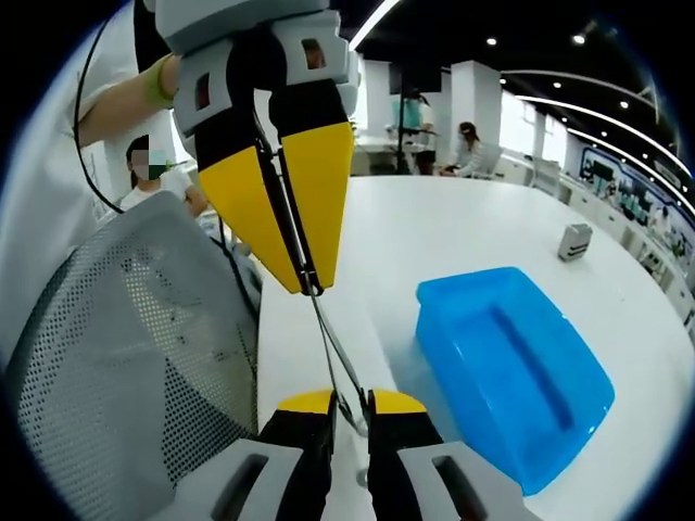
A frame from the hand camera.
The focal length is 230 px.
Need to know if the spot at column 288, row 323 is further from the camera than the blue container near column 510, row 369. Return JSON.
Answer: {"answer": true}
What's the as-the-crow-flies distance from the spot at column 288, row 323 to the blue container near column 510, row 369 in millimetres? Return JSON.
Answer: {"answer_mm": 210}
I need the actual distance from the spot at column 338, row 294 to the spot at column 230, row 283, not the on-screen one. Use millimetres. Return JSON.
Answer: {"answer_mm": 113}
Determine whether the spot at column 406, row 217 is positioned at a distance of less than 200 mm from the camera. Return JSON.
Answer: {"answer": false}
I need the actual distance from the spot at column 487, row 130 to the spot at column 493, row 445, not the on-screen one. Use millimetres. Return JSON.
Answer: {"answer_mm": 4285}
